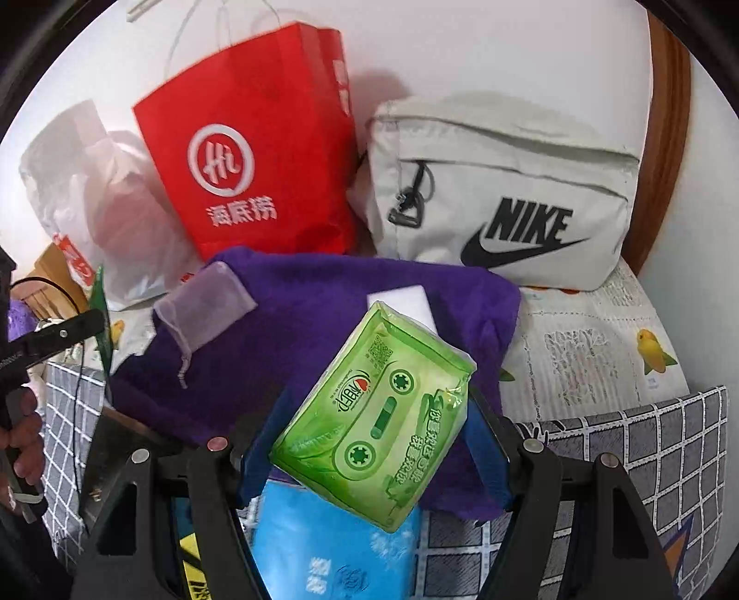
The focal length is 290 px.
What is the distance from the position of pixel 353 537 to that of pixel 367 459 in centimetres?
6.9

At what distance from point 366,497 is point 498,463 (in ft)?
0.141

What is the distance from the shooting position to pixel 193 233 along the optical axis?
0.315 m

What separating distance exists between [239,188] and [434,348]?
0.267 metres

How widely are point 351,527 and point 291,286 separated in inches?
9.90

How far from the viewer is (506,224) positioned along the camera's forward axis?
0.233m

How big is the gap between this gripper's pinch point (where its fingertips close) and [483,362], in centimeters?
10.5

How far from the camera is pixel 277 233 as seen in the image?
29.6 centimetres

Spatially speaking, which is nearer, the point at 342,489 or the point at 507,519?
the point at 342,489

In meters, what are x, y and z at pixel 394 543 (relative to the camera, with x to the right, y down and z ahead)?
(0.009, 0.113, 0.107)

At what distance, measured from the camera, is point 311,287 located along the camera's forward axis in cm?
30.3

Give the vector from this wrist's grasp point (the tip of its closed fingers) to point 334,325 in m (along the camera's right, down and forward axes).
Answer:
(-0.040, -0.026, 0.142)

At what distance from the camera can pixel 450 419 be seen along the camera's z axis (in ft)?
0.314

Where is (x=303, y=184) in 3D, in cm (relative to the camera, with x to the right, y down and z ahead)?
(-7.0, -12.5, 25.0)

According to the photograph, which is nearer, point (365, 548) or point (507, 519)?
point (365, 548)

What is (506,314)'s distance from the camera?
0.214 meters

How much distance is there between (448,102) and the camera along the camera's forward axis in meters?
0.213

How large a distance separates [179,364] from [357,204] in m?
0.259

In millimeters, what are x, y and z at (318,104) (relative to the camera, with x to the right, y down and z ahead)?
(-50, -186, 198)

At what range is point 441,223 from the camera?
0.814ft

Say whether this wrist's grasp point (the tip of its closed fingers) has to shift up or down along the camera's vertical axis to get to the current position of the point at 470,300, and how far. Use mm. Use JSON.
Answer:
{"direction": "up", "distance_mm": 48}

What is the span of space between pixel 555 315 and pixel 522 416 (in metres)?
0.123

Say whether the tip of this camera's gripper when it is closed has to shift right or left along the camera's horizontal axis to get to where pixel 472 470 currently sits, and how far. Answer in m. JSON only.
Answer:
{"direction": "right", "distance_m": 0.059}

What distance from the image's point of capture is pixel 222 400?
0.740 ft

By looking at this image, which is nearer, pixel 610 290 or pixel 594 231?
pixel 594 231

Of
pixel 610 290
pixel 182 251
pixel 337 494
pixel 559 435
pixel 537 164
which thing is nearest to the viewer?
pixel 337 494

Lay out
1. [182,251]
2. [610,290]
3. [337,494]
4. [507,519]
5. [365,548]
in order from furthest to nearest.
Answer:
1. [182,251]
2. [610,290]
3. [507,519]
4. [365,548]
5. [337,494]
